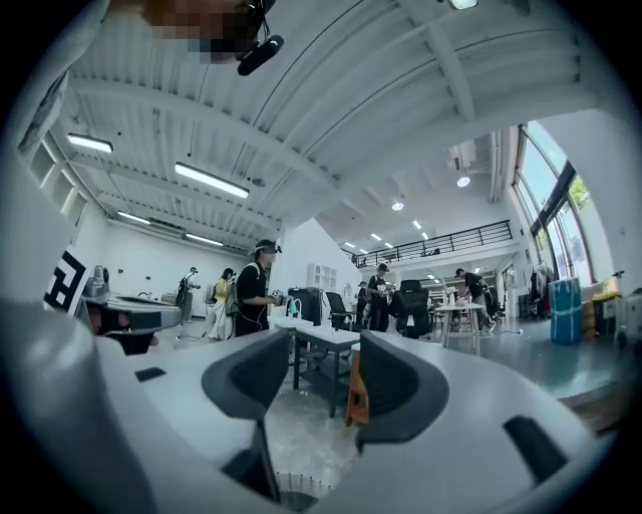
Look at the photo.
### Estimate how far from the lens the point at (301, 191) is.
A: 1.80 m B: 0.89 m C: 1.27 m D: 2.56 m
D

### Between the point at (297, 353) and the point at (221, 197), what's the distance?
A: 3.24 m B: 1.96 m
A

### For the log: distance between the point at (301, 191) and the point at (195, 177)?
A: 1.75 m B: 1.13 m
A

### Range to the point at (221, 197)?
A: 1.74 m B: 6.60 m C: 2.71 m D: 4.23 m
C

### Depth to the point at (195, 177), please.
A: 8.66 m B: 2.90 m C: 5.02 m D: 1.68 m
D

